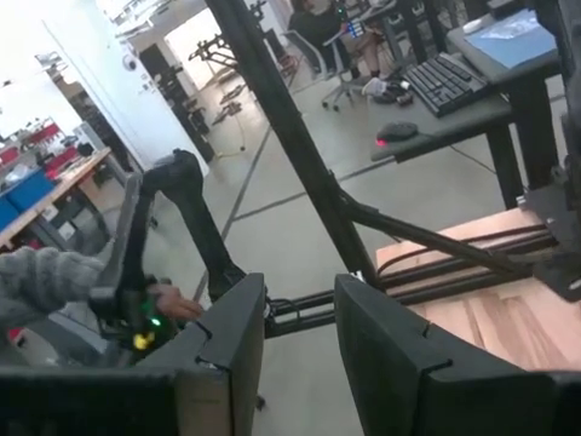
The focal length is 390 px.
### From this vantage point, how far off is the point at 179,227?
approx. 3.89 metres

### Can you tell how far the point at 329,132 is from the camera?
approx. 4.11 metres

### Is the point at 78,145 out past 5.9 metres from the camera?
nope

